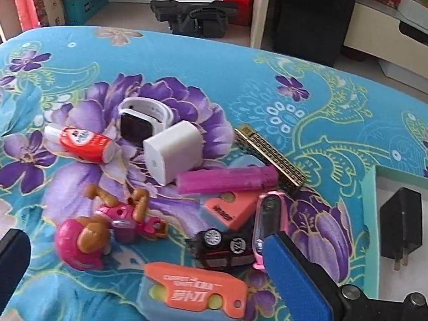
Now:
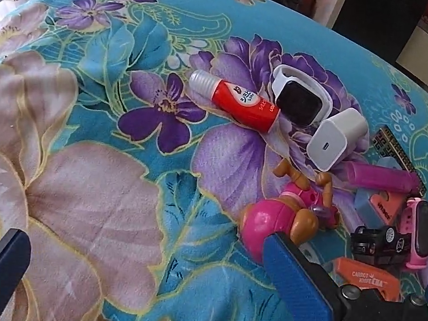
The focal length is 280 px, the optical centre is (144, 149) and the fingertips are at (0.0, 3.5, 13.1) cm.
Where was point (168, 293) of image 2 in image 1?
[16, 292]
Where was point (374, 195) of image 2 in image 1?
[210, 199]
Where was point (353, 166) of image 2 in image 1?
[179, 176]
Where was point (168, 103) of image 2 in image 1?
[28, 156]
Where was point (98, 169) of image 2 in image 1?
out of view
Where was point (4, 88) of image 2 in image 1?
out of view
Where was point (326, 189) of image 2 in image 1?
[140, 203]
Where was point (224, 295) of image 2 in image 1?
[53, 294]
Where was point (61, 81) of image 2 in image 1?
out of view
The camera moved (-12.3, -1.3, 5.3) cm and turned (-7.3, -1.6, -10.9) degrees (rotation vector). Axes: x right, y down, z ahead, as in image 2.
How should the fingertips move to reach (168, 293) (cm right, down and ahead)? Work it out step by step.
In image 1: (16, 292)
Lens distortion: too large to triangulate
Depth by eye ≈ 13.9 cm
Right of the camera ≈ 1.3 cm
Down from the camera ≈ 7.9 cm
From the fingertips = (right, down, depth) − fingertips = (1.3, 7.9, 13.9) − (0.0, 3.5, 13.1) = (1.3, 4.4, 0.8) cm
Between the fingers? no
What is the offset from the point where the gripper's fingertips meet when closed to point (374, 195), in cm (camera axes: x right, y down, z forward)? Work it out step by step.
In image 1: (210, 199)
Lens distortion: too large to triangulate
Depth by eye ≈ 15.6 cm
Right of the camera ≈ 17.2 cm
Down from the camera ≈ 3.5 cm
From the fingertips = (right, down, depth) − fingertips = (17.2, 3.5, 15.6) − (0.0, 3.5, 13.1) = (17.2, 0.0, 2.5) cm
Between the fingers? no
